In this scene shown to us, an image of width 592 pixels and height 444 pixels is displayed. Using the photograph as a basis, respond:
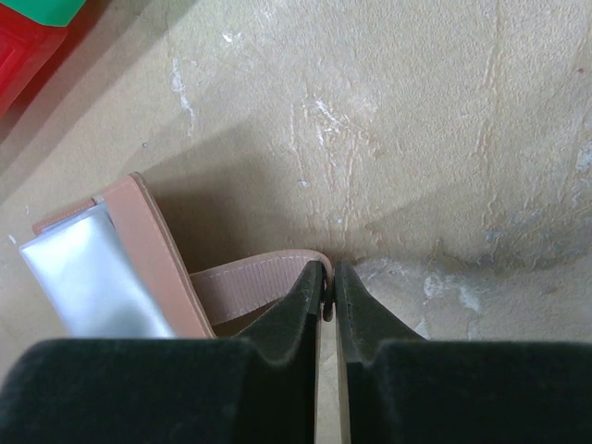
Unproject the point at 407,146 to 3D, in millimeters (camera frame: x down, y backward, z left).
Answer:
(-25, -131, -37)

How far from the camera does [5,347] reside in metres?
0.36

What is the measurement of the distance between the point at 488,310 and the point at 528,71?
81 millimetres

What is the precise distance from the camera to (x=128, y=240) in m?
0.16

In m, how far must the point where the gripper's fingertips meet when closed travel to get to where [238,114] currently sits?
0.07

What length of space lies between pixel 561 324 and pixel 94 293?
0.667ft

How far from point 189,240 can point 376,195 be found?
0.10 metres

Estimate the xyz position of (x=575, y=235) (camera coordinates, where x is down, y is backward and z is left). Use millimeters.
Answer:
(4, -116, -87)

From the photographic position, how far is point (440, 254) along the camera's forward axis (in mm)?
140

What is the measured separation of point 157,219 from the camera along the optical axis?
145mm

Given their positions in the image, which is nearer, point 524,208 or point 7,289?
point 524,208

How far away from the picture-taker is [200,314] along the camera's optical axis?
14.9 centimetres

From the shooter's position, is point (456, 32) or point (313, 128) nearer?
point (456, 32)

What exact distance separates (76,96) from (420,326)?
185 mm

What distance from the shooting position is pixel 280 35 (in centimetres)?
13.7

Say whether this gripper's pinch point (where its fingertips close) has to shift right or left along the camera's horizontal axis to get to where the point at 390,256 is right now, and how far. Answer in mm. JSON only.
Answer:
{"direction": "right", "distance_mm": 24}

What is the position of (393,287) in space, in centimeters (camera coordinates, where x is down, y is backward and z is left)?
(2.6, -15.5, -3.9)

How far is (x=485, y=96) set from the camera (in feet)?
0.38

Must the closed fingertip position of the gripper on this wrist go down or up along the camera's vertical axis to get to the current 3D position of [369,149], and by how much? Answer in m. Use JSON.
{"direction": "up", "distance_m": 0.043}

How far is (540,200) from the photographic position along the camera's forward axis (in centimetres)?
11.8

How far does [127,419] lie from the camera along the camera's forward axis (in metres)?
0.03

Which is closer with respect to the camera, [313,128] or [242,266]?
[313,128]

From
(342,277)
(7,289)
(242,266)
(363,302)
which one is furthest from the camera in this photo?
(7,289)

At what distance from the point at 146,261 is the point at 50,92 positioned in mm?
107

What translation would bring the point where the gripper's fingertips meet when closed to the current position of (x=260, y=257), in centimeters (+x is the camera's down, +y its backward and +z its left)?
(-0.3, -2.1, 2.7)

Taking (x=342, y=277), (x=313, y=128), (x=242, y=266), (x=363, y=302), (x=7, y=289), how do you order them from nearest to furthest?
(x=363, y=302), (x=342, y=277), (x=313, y=128), (x=242, y=266), (x=7, y=289)

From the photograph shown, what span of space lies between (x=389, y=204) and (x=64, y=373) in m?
0.12
